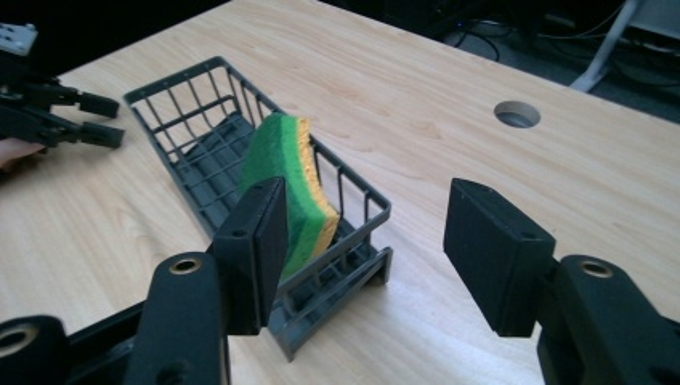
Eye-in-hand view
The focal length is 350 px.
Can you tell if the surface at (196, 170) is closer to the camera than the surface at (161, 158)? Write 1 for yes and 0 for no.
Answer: 0
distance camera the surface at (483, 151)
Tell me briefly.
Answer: 36.3 cm.
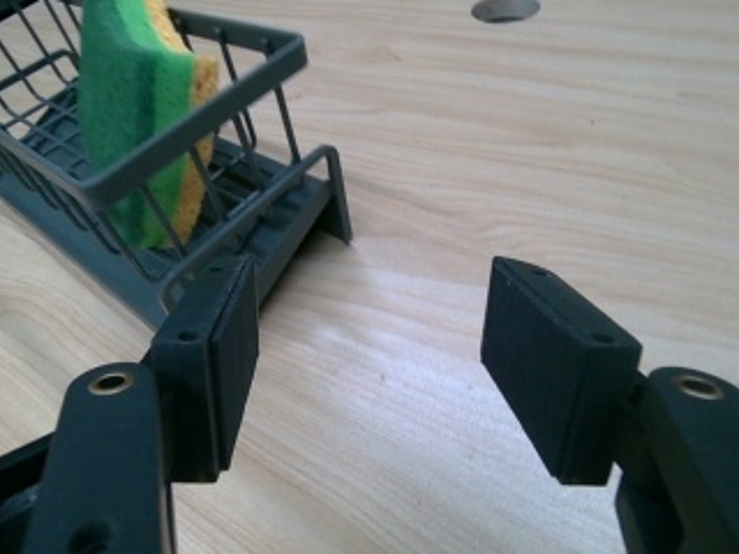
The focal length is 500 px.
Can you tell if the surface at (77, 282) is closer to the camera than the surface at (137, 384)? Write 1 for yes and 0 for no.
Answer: 0
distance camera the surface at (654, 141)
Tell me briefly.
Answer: 26.9 cm.
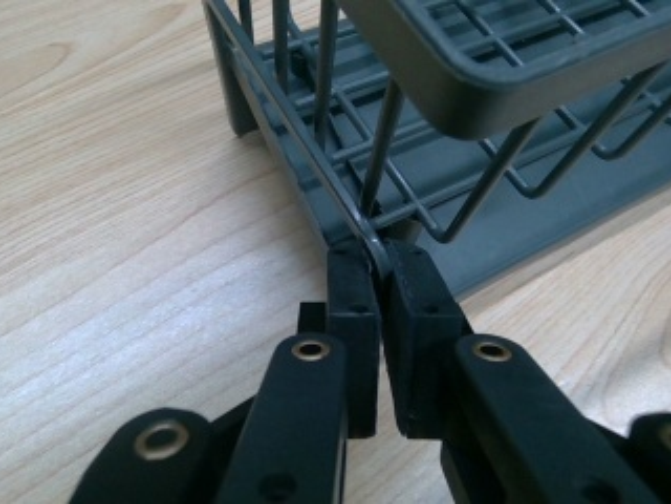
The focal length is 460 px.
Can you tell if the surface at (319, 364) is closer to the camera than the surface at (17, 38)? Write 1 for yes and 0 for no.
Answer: 1
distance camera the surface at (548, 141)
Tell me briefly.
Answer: 14.9 cm.
